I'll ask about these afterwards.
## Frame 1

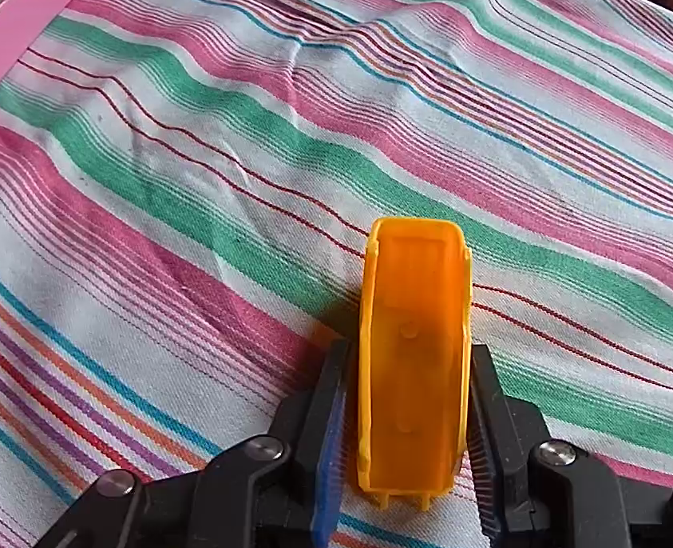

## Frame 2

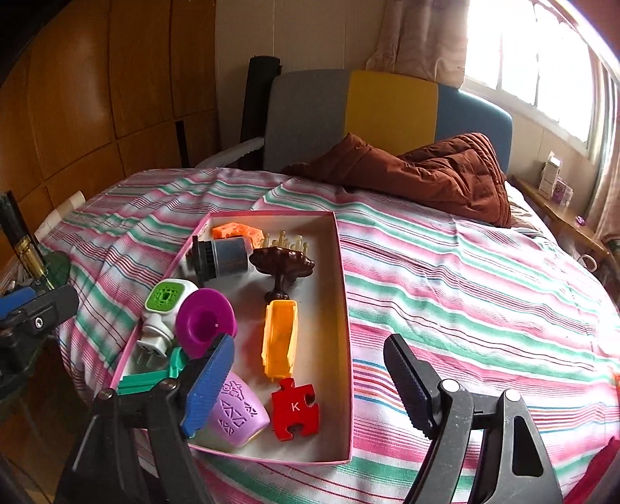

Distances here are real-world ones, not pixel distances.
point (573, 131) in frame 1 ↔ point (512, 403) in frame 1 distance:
14.5 centimeters
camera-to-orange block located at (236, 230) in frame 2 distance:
30.3 centimeters
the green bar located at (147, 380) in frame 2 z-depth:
13.2 centimeters
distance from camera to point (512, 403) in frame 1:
9.5 centimeters
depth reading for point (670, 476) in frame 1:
11.4 centimeters
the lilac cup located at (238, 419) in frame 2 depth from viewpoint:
12.7 centimeters
